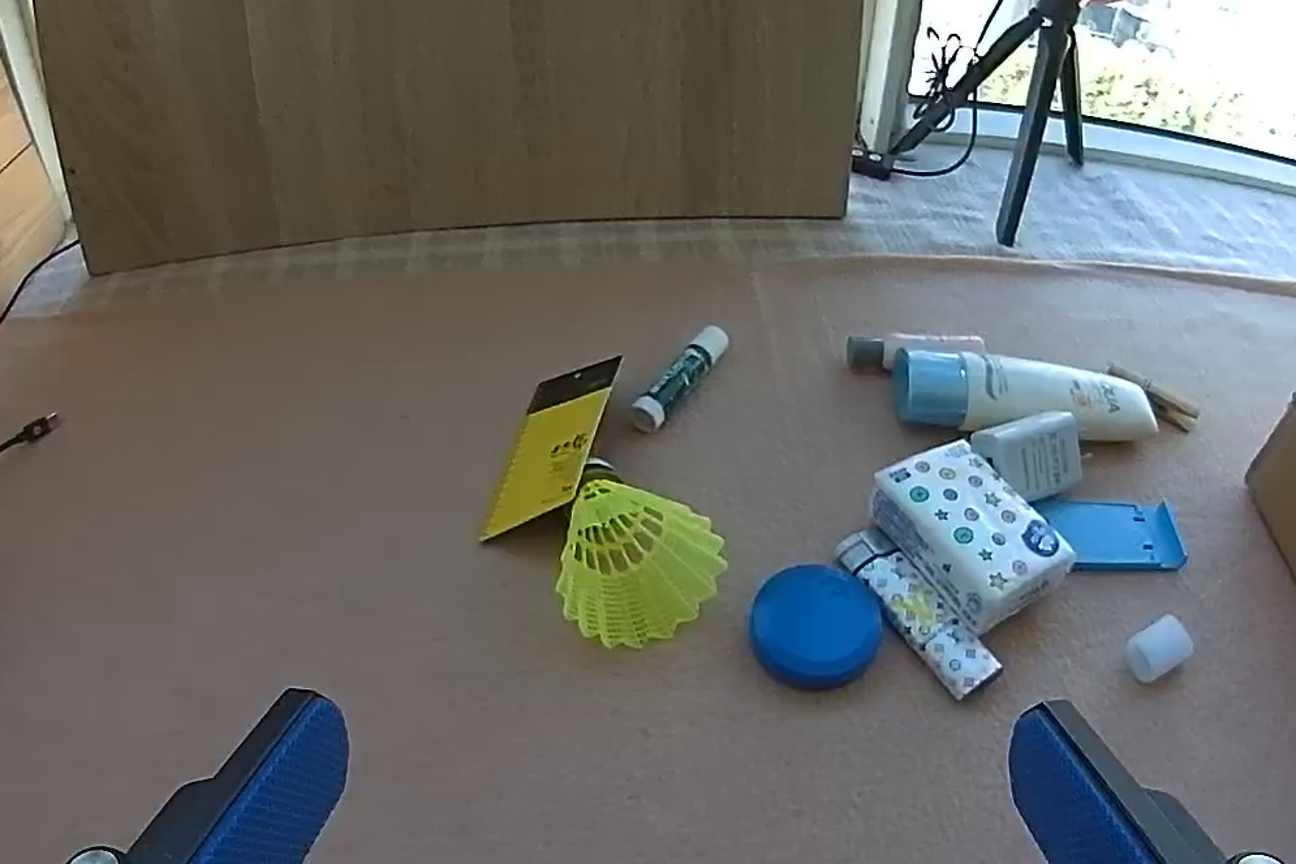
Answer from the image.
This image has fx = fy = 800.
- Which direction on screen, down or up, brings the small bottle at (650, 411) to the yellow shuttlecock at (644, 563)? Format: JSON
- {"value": "down"}
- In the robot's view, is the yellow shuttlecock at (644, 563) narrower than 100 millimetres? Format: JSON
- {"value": true}
